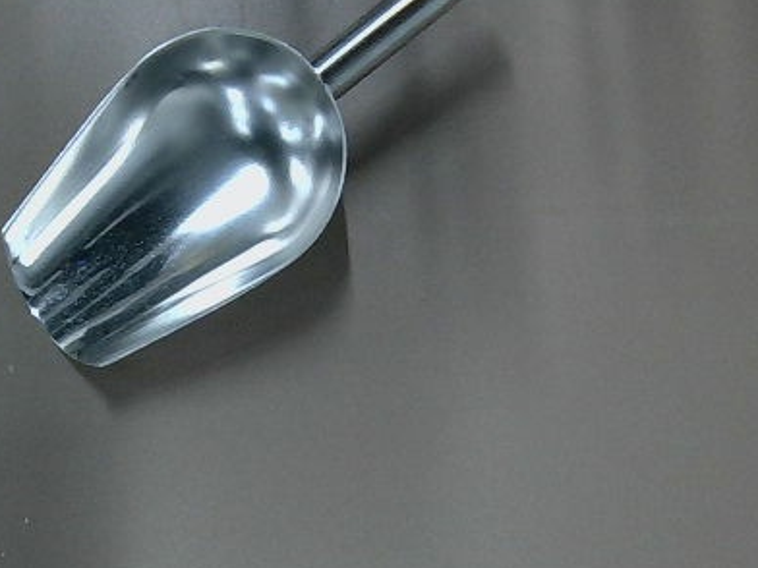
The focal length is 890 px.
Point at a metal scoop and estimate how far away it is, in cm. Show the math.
Position in the image: (198, 180)
Edge pixels: (193, 34), (341, 181)
Apparent span = √((341 - 193)² + (181 - 34)²) = 209 px
True span ≈ 7.9 cm
Depth = focal length × true span / apparent span = 890 × 7.9 / 209 = 33.6 cm
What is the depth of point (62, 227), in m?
0.351
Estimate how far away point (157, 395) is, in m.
0.365
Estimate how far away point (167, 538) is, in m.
0.359
